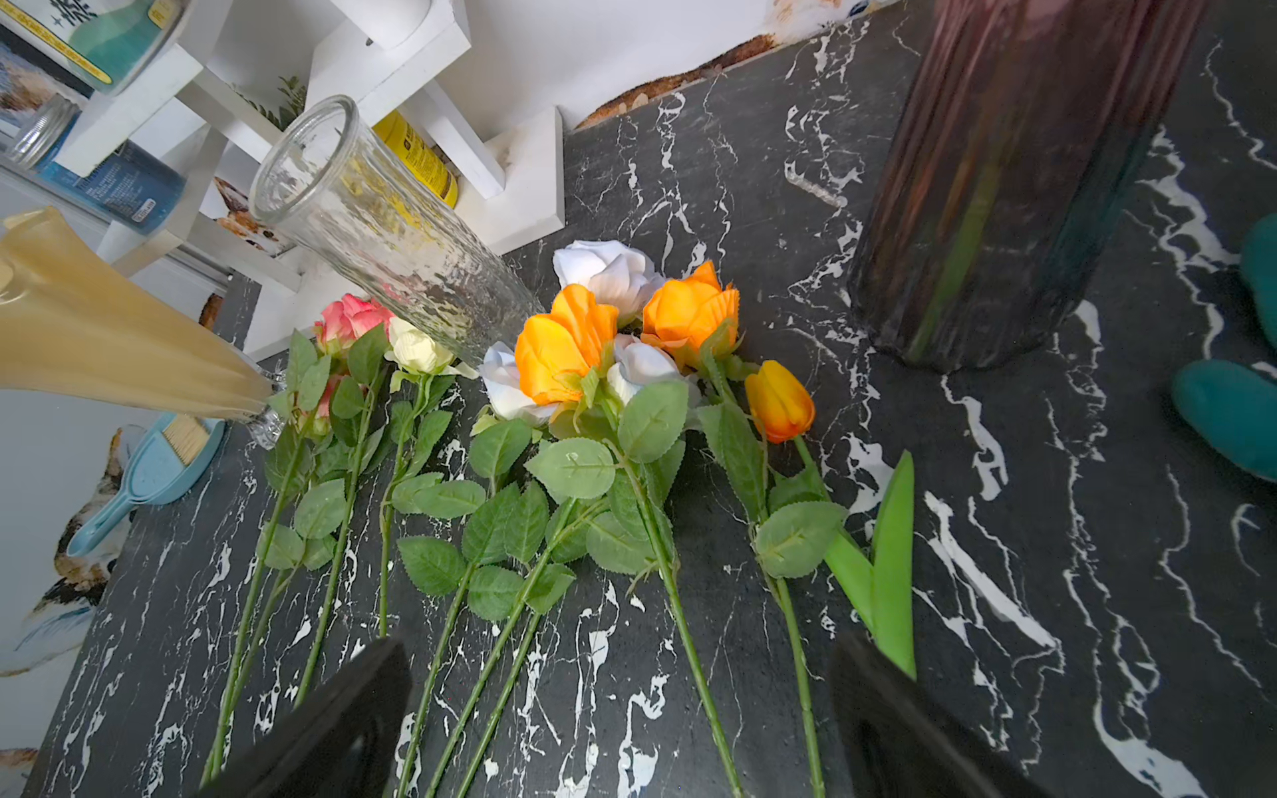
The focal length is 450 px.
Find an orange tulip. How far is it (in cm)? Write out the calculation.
Position in the image: (779, 401)
Opposite edges: (758, 370), (798, 435)
Apparent span = √((798 - 758)² + (435 - 370)²) = 76 px
Physical span ≈ 4.2 cm
Distance from the camera = focal length × physical span / apparent span = 450 × 4.2 / 76 = 24.9 cm
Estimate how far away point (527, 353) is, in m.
0.28
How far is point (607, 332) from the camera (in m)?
0.28
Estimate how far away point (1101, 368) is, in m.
0.22
